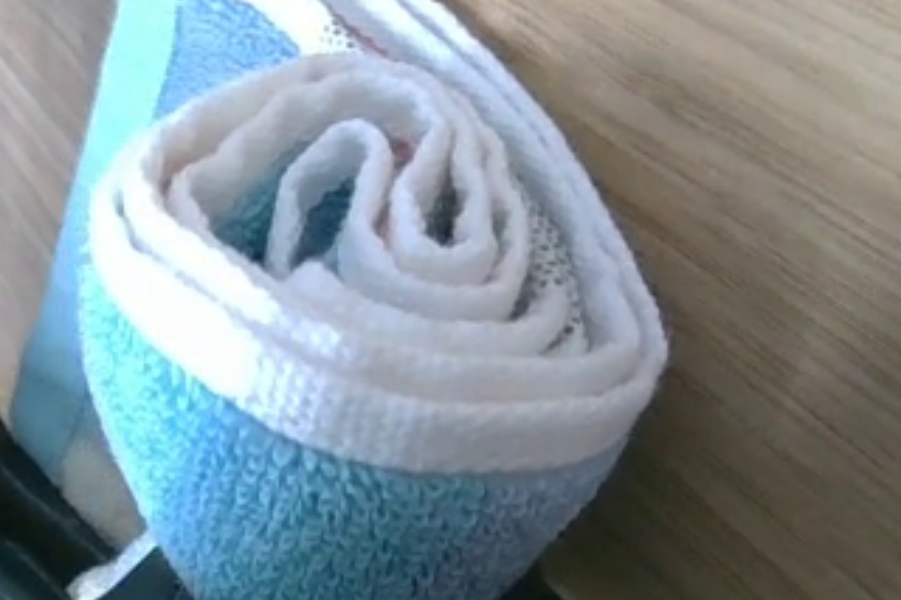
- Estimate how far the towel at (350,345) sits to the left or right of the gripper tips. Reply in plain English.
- Roughly 0.2cm to the right for the towel at (350,345).
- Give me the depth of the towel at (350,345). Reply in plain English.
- 8.6cm, roughly.
